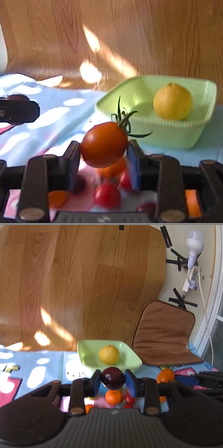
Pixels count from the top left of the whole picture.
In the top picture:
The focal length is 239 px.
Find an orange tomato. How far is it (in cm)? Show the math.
Pixel: (104, 148)
Edge pixels: (86, 163), (121, 128)
Size in the image = sqrt((121 - 86)^2 + (163 - 128)^2) = 49 px
True size ≈ 3.0 cm
Distance from the camera = focal length * true size / size in the image = 239 * 3.0 / 49 = 14.6 cm
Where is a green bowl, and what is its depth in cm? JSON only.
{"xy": [185, 137], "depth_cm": 29.8}
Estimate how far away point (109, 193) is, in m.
0.23
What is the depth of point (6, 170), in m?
0.08
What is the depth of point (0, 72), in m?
0.80
